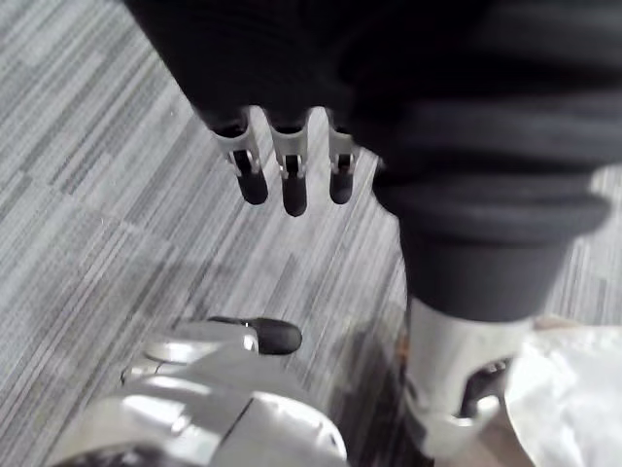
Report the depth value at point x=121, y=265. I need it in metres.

0.541 m

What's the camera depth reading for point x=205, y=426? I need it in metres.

0.176 m

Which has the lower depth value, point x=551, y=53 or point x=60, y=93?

Point x=551, y=53

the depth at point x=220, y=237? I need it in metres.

0.593 m

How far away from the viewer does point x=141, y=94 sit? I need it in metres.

0.620 m

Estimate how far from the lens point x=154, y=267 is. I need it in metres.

0.552 m

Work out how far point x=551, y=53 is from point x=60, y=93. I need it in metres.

0.815 m

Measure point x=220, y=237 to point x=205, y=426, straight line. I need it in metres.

0.453 m

